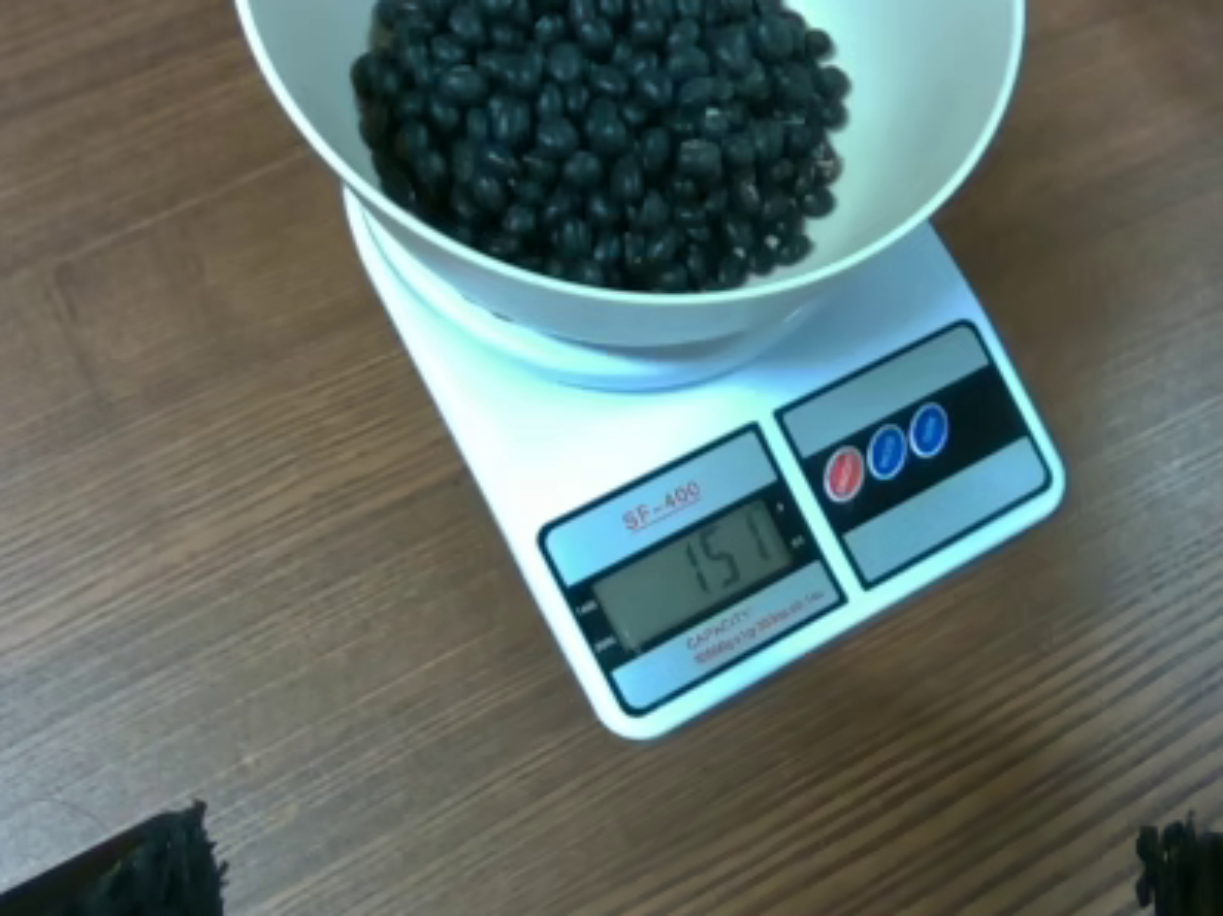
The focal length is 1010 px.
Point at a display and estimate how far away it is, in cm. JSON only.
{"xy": [729, 552], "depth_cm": 27.1}
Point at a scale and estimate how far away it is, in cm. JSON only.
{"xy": [744, 484], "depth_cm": 27.3}
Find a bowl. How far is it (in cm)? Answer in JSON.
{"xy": [924, 20], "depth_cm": 25.1}
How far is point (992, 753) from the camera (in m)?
0.289
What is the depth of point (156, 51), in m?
0.297
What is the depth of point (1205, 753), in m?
0.299
